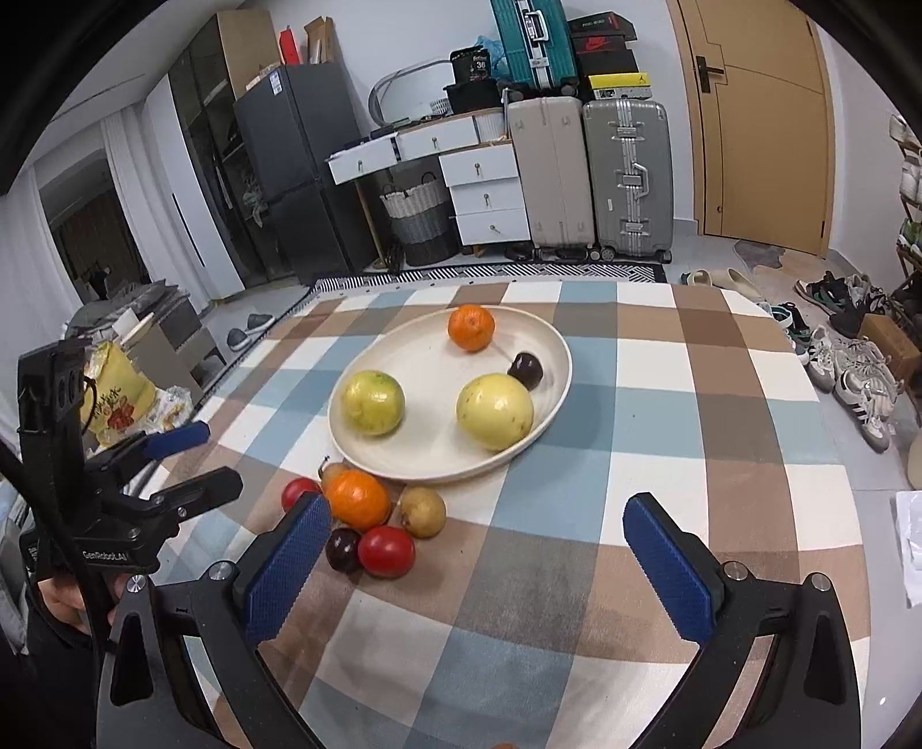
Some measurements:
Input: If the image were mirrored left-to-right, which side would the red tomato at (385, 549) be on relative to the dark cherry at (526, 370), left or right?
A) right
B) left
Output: A) right
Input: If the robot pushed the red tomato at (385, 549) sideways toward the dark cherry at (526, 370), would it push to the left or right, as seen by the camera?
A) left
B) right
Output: B) right
